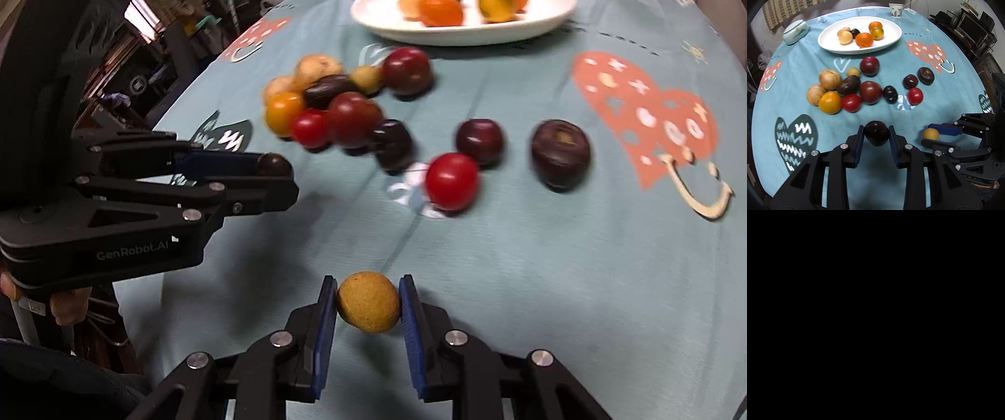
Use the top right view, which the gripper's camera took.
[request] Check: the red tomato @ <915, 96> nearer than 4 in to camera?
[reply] No.
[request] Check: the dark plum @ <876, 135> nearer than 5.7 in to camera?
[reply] Yes.
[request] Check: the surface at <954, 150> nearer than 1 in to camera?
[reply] No.
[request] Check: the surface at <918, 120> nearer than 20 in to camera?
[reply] Yes.
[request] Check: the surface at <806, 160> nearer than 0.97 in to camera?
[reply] No.
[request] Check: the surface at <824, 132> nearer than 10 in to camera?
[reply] Yes.
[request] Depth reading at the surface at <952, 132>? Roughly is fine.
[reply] I'd say 5 in.
